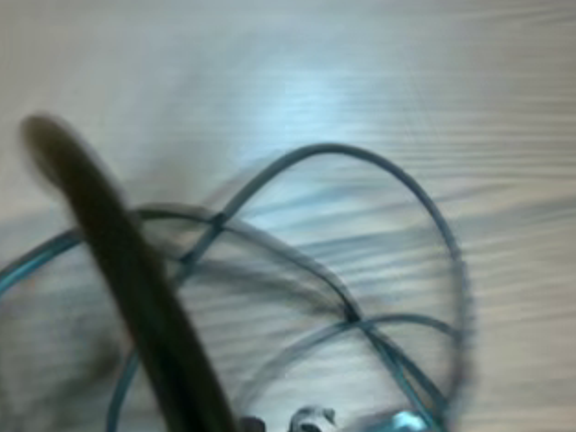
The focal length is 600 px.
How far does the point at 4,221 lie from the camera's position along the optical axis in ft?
0.909

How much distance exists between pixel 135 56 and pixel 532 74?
7.86 inches

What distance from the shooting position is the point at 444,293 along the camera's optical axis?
0.305 m

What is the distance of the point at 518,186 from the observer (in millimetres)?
309

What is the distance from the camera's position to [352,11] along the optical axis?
297mm

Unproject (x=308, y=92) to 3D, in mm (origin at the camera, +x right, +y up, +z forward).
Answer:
(10, 60, 295)

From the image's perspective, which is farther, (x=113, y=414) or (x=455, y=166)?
(x=455, y=166)

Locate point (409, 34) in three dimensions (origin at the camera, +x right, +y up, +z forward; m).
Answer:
(0.061, 0.091, 0.301)

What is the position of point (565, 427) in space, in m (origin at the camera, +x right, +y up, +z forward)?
(0.149, -0.114, 0.315)

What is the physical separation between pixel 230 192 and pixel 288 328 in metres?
0.073

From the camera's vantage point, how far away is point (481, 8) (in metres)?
0.306

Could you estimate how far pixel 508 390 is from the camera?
1.018 ft

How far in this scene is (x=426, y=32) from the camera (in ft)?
0.992

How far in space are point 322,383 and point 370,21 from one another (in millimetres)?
182

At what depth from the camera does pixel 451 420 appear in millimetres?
306

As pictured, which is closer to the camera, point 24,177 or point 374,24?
point 24,177

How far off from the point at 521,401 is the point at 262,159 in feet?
0.611

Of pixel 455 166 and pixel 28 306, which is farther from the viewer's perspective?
pixel 455 166

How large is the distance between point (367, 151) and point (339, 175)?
0.060 feet

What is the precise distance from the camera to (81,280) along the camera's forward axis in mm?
282

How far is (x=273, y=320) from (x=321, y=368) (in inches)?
1.36
